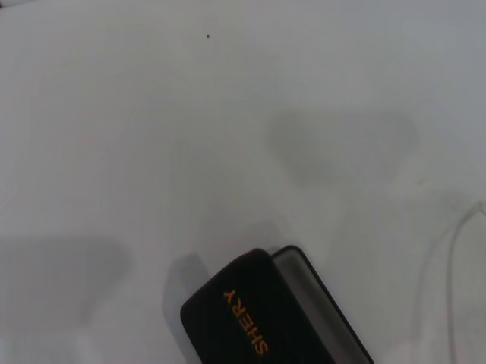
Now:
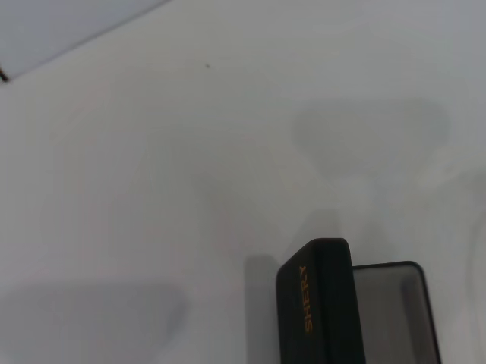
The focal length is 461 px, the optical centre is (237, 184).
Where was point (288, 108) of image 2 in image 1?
[277, 85]
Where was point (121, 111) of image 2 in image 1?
[108, 50]
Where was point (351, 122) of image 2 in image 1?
[336, 112]
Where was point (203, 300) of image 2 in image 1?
[156, 255]
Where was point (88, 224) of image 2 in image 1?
[51, 156]
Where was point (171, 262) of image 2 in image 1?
[132, 211]
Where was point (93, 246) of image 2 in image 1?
[52, 180]
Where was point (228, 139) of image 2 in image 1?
[213, 102]
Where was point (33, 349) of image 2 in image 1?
out of view
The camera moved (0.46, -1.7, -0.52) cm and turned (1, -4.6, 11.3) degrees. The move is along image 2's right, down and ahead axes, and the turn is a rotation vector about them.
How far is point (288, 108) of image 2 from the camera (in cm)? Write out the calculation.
In image 1: (277, 85)
Lens distortion: small
Without the rotation = (277, 85) rotated by (-1, 4.6, -11.3) degrees = (295, 83)
Disparity in y = 83 - 108 = -25 px
Pixels from centre = 83 - 184 = -101 px
Depth = (focal length × move down - pixels from centre × move ahead) / disparity = (461 × (-1.7) - (-101) × (-0.52)) / (-25) = (-783.7 - 52.52) / (-25) = -836.22 / (-25) = 33.4 cm
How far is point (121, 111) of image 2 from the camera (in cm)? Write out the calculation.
In image 1: (108, 50)
Lens distortion: small
Without the rotation = (108, 50) rotated by (-1, 4.6, -11.3) degrees = (125, 85)
Disparity in y = 85 - 111 = -26 px
Pixels from centre = 85 - 184 = -99 px
Depth = (focal length × move down - pixels from centre × move ahead) / disparity = (461 × (-1.7) - (-99) × (-0.52)) / (-26) = (-783.7 - 51.48) / (-26) = -835.18 / (-26) = 32.1 cm
